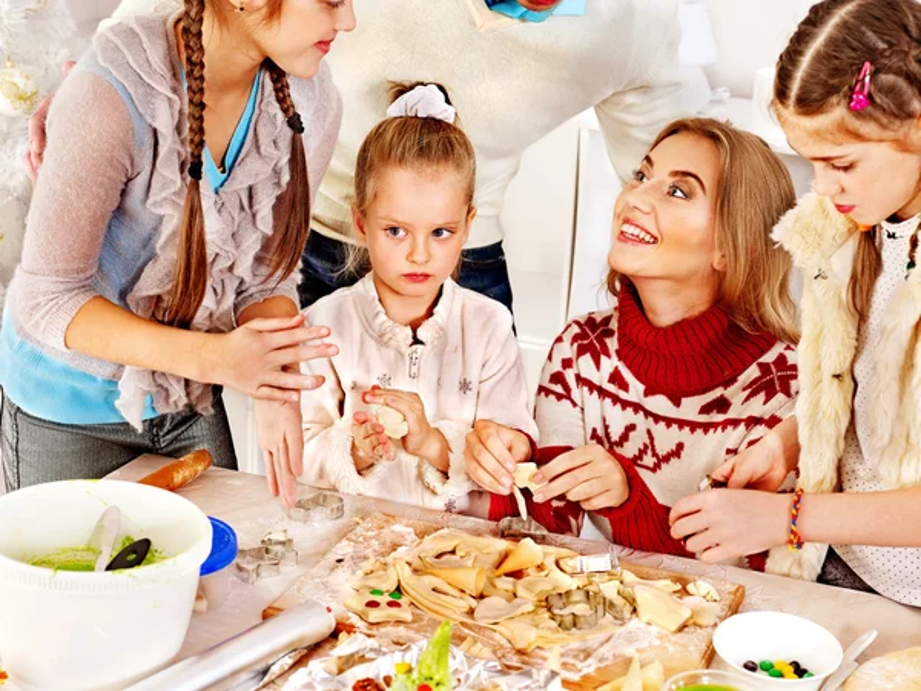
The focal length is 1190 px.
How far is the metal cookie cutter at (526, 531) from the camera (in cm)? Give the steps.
Edge pixels: (498, 527), (548, 532)
Physical size parallel to the image plane ≈ 6.7 cm
Size in pixels = √((548 − 498)² + (532 − 527)²) = 50 px
Depth = focal length × physical size / size in pixels = 1190 × 6.7 / 50 = 159.5 cm
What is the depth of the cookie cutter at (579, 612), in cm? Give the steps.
Edge pixels: (547, 608), (606, 608)
Physical size parallel to the image plane ≈ 6.8 cm
Size in pixels = 606 − 547 = 59 px
Depth = focal length × physical size / size in pixels = 1190 × 6.8 / 59 = 137.2 cm
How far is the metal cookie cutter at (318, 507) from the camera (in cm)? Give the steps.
Edge pixels: (286, 513), (344, 506)
Physical size parallel to the image plane ≈ 7.9 cm
Size in pixels = √((344 − 286)² + (513 − 506)²) = 58 px
Depth = focal length × physical size / size in pixels = 1190 × 7.9 / 58 = 162.1 cm
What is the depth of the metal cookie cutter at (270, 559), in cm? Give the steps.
Edge pixels: (234, 568), (294, 546)
Physical size parallel to the image plane ≈ 8.0 cm
Size in pixels = √((294 − 234)² + (568 − 546)²) = 64 px
Depth = focal length × physical size / size in pixels = 1190 × 8.0 / 64 = 148.8 cm
